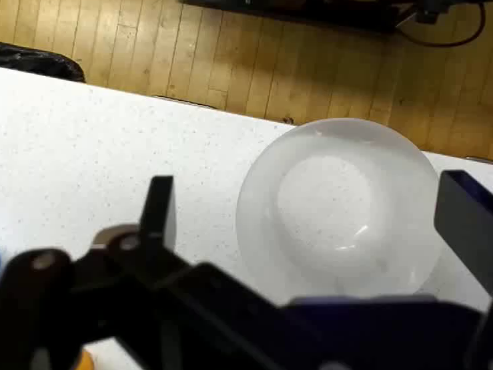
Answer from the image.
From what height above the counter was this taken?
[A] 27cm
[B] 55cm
[B]
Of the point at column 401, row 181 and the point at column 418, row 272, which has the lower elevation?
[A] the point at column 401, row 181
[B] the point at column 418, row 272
[A]
